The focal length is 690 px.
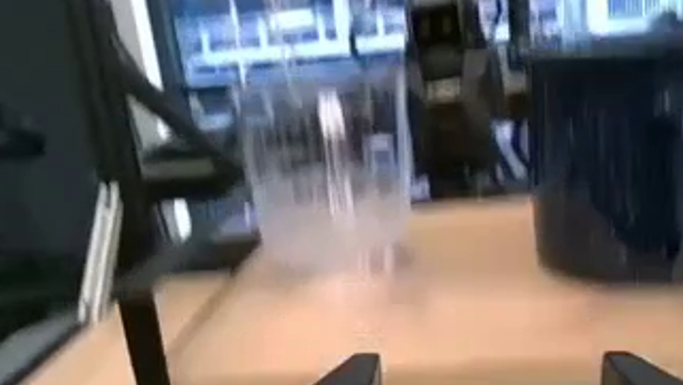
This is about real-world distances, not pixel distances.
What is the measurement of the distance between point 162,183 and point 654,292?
3.121 ft

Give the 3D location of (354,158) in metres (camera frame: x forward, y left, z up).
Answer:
(0.277, -0.006, 0.013)

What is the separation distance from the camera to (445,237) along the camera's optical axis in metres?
0.34

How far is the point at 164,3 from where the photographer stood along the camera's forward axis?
371.7 cm

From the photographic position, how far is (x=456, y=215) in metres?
0.38

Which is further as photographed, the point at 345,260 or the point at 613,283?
the point at 345,260

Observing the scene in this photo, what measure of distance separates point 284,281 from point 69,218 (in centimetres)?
289.3

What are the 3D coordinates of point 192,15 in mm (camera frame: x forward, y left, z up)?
(3712, 732, 881)

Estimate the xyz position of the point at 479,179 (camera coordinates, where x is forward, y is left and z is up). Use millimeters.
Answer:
(728, -149, 13)

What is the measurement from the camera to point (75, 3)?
75.2 cm

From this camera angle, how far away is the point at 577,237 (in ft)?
0.83

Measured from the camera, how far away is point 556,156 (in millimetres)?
253

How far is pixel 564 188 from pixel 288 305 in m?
0.12

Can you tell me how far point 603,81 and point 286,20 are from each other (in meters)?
3.52

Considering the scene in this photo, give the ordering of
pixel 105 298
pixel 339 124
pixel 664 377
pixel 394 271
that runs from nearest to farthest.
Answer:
pixel 664 377 < pixel 339 124 < pixel 394 271 < pixel 105 298

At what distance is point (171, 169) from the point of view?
1130mm

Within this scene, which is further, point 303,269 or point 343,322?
point 303,269

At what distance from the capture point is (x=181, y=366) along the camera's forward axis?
0.23 m

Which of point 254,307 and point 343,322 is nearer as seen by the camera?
point 343,322

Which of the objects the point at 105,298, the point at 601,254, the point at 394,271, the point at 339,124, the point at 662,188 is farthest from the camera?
the point at 105,298

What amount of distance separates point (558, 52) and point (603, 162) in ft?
0.14

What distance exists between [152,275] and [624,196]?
163 millimetres

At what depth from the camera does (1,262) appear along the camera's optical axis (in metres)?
0.90
